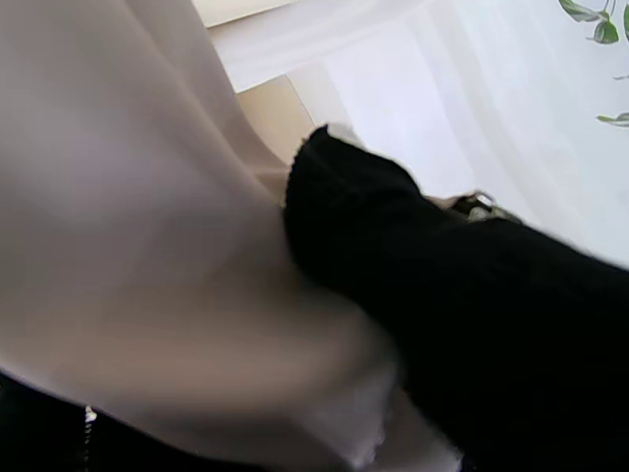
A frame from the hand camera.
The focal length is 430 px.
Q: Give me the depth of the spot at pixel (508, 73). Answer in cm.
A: 65.4 centimeters
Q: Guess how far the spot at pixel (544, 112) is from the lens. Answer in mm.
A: 663 millimeters
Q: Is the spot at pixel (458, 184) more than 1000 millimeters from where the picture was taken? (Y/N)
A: N
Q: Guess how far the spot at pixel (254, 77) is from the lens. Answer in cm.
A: 46.0 centimeters
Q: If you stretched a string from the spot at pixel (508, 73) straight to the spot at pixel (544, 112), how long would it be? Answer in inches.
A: 3.0 inches
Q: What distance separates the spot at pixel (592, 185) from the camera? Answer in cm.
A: 66.9 centimeters
